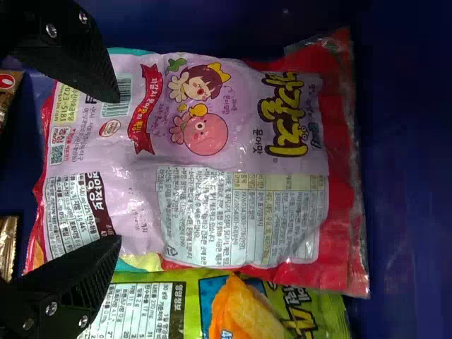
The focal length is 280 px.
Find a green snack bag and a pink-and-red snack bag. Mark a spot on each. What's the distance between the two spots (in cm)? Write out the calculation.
Green snack bag: pixel (296, 307), depth ~ 17.8 cm
Pink-and-red snack bag: pixel (240, 155), depth ~ 16.5 cm
Difference across the image ~ 10.4 cm
Depth difference = 17.8 - 16.5 = 1.3 cm
Total distance = sqrt(difference across the image**2 + depth difference**2) = sqrt(10.4**2 + 1.3**2) = 10.5 cm
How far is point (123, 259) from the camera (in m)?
0.18
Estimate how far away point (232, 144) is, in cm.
16.5
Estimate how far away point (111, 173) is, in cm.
16.1
